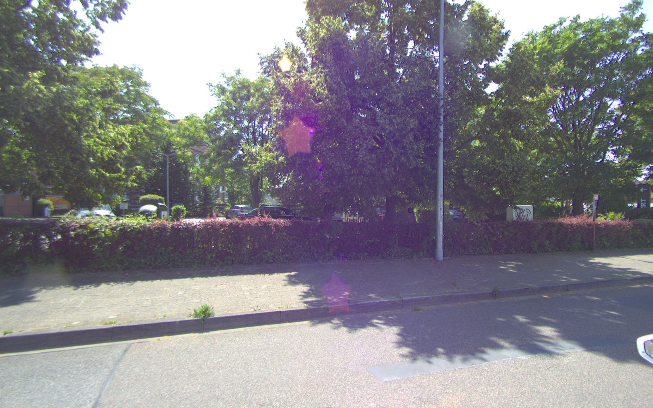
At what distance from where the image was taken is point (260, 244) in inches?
303

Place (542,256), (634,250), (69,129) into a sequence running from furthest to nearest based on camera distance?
(634,250)
(542,256)
(69,129)

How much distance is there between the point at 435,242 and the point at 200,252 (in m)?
6.09

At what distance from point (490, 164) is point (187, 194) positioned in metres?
35.1

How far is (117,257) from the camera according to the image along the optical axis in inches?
259

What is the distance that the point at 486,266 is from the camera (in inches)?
329

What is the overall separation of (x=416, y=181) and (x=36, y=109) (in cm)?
946

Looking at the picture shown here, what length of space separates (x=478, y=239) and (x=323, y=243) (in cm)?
502

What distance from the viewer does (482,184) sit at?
10.8 metres

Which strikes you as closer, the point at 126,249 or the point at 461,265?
the point at 126,249

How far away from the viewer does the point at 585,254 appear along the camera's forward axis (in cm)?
1120

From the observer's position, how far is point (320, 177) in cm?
1040

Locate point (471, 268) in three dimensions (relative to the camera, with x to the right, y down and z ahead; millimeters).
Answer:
(3397, 1430, 7998)

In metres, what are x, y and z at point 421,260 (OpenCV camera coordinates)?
(2.44, 1.37, 8.83)

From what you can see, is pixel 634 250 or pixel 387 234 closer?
pixel 387 234

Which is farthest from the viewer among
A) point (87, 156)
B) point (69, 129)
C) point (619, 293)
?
point (87, 156)

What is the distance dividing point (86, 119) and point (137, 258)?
391 cm

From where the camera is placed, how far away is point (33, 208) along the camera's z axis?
3466cm

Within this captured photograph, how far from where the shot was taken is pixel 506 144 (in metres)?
10.5

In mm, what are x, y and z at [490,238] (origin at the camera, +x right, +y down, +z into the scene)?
(5056, 968, 10472)

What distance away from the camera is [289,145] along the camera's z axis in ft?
29.5

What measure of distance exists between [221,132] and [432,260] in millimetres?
16644

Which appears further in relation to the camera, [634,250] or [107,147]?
[634,250]
